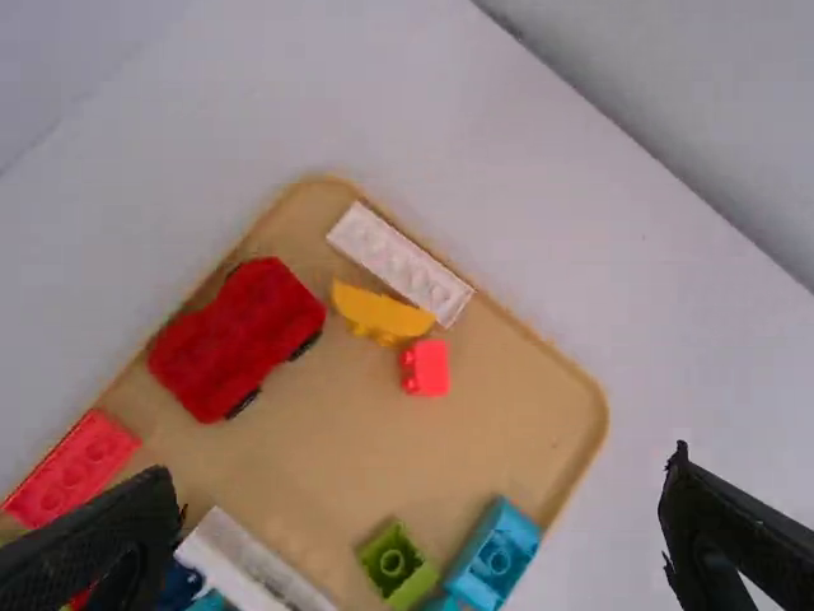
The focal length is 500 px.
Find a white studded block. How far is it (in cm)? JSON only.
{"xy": [363, 236], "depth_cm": 32.0}
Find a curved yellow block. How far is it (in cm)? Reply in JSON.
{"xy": [374, 315], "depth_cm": 29.5}
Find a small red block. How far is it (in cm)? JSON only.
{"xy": [74, 471], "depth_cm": 27.4}
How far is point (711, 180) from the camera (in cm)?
39.9
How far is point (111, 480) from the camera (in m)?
0.284
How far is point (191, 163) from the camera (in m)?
0.321
